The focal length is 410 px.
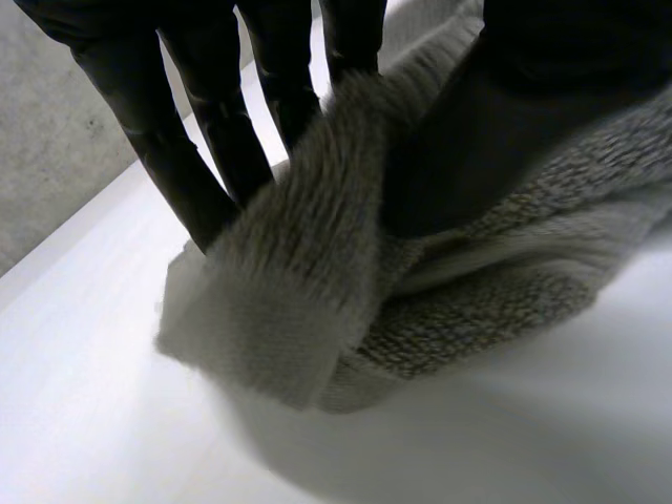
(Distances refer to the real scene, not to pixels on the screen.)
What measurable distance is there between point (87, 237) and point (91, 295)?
0.506 ft

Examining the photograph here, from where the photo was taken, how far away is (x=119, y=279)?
31.9 cm

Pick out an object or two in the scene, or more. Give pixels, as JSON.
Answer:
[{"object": "towel", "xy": [284, 315]}]

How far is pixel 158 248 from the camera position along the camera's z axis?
0.33 m

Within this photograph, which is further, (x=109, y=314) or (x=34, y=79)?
(x=34, y=79)

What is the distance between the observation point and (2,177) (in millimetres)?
522

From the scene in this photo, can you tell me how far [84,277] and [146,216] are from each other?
79 mm

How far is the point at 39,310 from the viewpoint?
34.8 centimetres

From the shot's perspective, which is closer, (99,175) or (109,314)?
(109,314)

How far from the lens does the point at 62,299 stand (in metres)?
0.34

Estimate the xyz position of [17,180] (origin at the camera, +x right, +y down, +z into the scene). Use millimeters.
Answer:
(-417, -99, 533)

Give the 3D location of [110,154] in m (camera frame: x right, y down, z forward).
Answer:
(-0.341, -0.152, 0.617)

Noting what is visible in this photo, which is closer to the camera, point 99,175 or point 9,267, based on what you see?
point 9,267

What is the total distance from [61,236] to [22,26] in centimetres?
28.2

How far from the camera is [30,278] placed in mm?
432

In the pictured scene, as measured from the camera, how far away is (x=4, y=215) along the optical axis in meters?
0.53

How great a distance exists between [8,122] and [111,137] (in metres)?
0.12

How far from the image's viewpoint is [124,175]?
59.6cm
